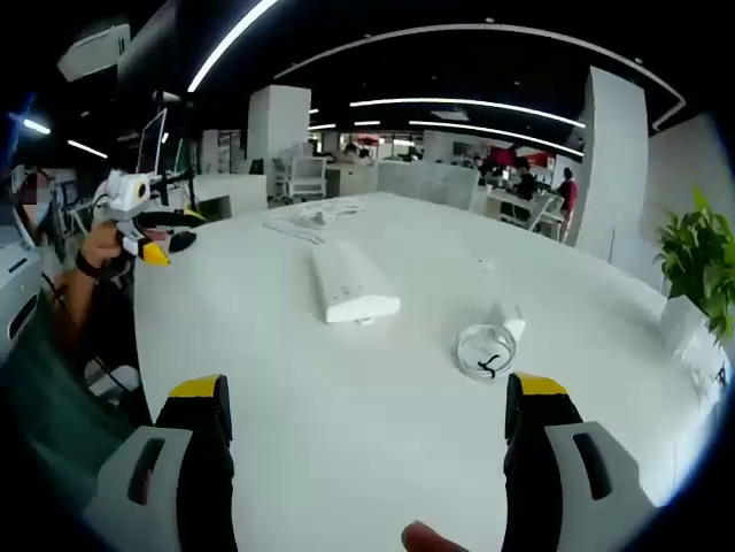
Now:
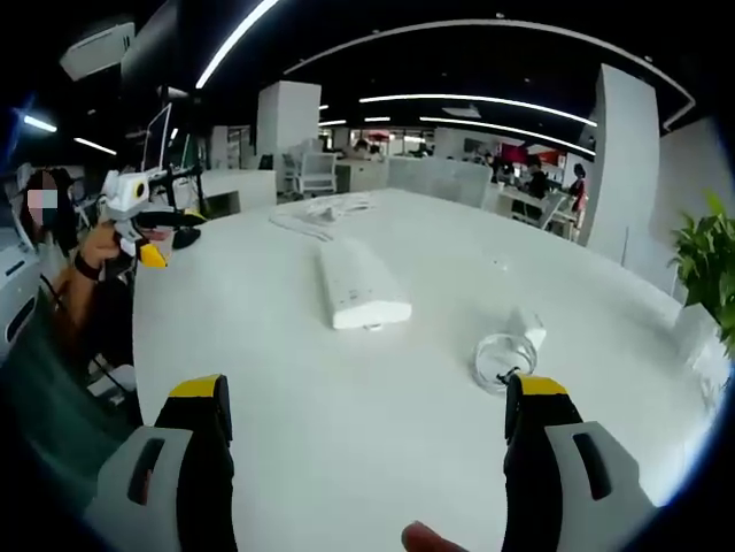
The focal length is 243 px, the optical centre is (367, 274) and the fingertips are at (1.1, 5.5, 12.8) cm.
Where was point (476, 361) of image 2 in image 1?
[458, 350]
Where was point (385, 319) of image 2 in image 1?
[375, 313]
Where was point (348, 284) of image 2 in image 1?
[340, 282]
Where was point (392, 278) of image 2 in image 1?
[381, 277]
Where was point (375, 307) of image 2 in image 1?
[366, 301]
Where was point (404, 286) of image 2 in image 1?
[393, 284]
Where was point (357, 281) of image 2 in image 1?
[348, 279]
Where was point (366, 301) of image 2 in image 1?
[358, 296]
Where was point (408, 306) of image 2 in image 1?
[396, 300]
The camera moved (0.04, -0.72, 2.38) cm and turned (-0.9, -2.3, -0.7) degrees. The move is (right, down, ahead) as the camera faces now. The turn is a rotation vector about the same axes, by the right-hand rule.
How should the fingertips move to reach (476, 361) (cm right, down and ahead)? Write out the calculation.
Same point in image 1: (458, 350)
Lens distortion: too large to triangulate
Depth ≈ 21.8 cm
Right of the camera ≈ 11.0 cm
Down from the camera ≈ 8.8 cm
From the fingertips = (right, down, depth) - fingertips = (11.0, 8.8, 21.8) - (1.1, 5.5, 12.8) = (9.9, 3.3, 9.0) cm
Between the fingers? no
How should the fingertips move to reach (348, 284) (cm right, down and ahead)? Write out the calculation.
Same point in image 1: (340, 282)
Lens distortion: small
Without the rotation = (340, 282) rotated by (0.9, 2.3, 0.7) degrees = (350, 278)
Shift in y = 278 - 284 = -6 px, too small to triangulate
Depth ≈ 30.4 cm
Right of the camera = (x - centre x) × depth / focal length = (348 - 367) × 30.4 / 243 = -2.4 cm
Down from the camera = (y - centre y) × depth / focal length = (284 - 274) × 30.4 / 243 = 1.3 cm
From the fingertips = (right, down, depth) - fingertips = (-2.4, 1.3, 30.4) - (1.1, 5.5, 12.8) = (-3.5, -4.2, 17.6) cm
Between the fingers? no
